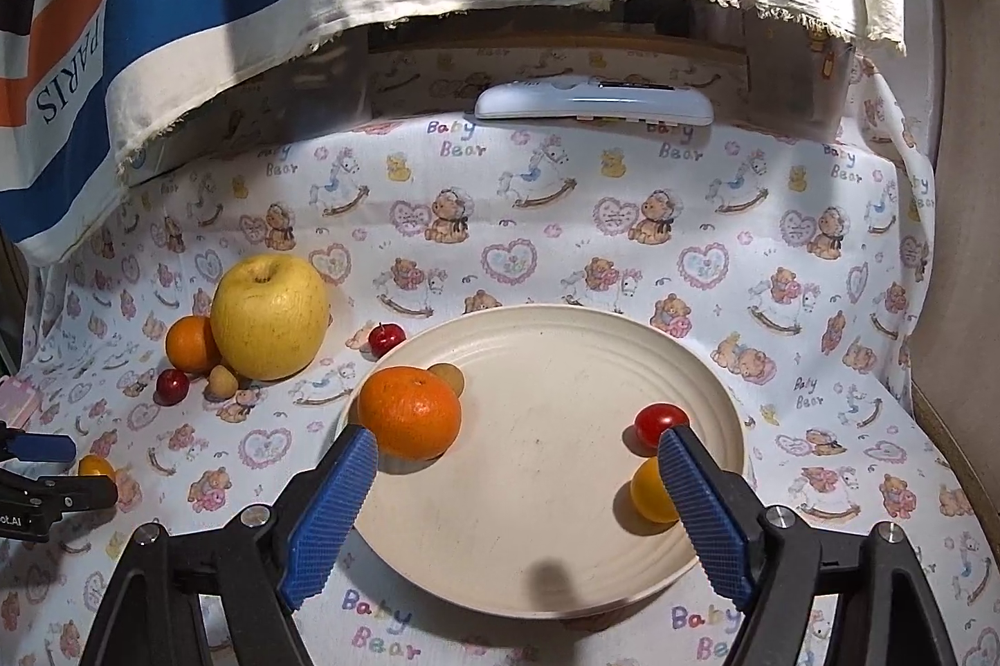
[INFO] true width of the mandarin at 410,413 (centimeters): 5
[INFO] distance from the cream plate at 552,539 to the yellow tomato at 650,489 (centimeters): 5
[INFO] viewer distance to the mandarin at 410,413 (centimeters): 18
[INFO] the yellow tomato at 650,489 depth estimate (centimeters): 16
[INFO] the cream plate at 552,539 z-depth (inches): 6
